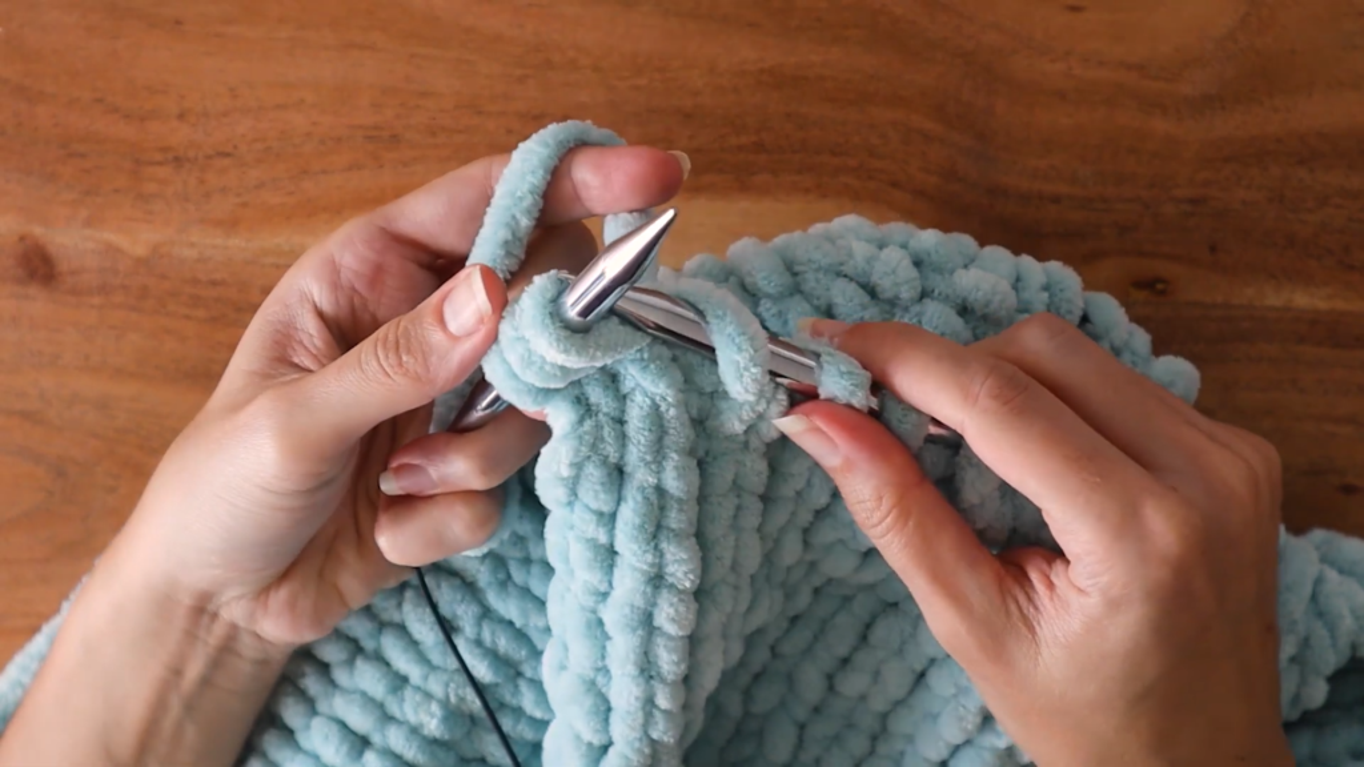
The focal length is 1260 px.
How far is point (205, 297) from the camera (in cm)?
42.3
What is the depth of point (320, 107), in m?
0.42
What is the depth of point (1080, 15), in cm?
40.2
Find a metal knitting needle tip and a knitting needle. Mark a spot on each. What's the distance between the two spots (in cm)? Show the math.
Metal knitting needle tip: at (582, 300), depth ~ 28.0 cm
Knitting needle: at (779, 349), depth ~ 30.8 cm
Offset in the image plane ~ 4.7 cm
Depth offset = 30.8 - 28.0 = 2.8 cm
Distance = sqrt(offset in the image plane**2 + depth offset**2) = sqrt(4.7**2 + 2.8**2) = 5.5 cm
